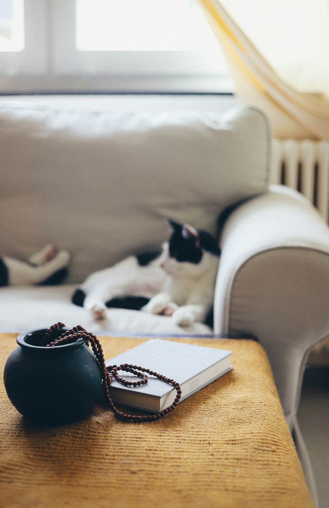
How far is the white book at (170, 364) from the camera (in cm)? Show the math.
Edges: (115, 404), (227, 350)
Physical span ≈ 17.9 cm
Span in the image = √((227 − 115)² + (404 − 350)²) = 124 px
Focal length ≈ 430 px
Distance = focal length × physical span / span in the image = 430 × 17.9 / 124 = 62.1 cm
